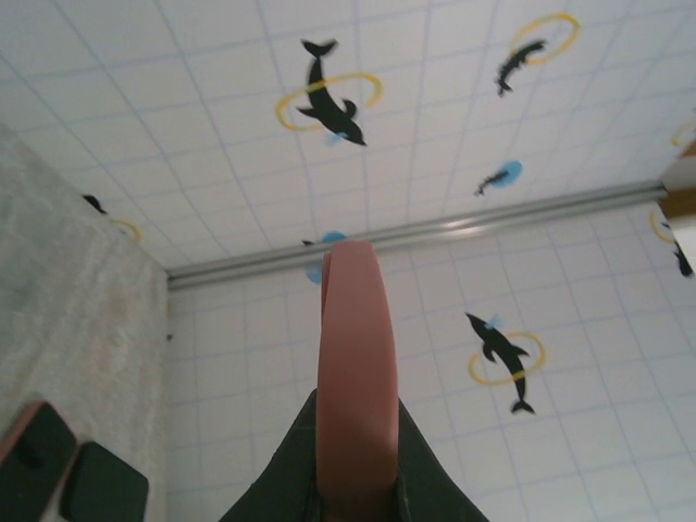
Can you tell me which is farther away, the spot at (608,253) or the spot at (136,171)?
The spot at (608,253) lies farther out.

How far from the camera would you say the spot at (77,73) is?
Its depth is about 413 millimetres.

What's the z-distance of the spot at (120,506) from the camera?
It's 482 millimetres away.

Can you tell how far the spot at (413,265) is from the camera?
I'd estimate 805 millimetres.

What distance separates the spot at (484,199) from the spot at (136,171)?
Roughly 567 millimetres in a straight line.

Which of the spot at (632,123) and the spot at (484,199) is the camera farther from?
The spot at (484,199) is the farther one.

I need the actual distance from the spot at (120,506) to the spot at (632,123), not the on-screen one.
Straight line: 871 millimetres.

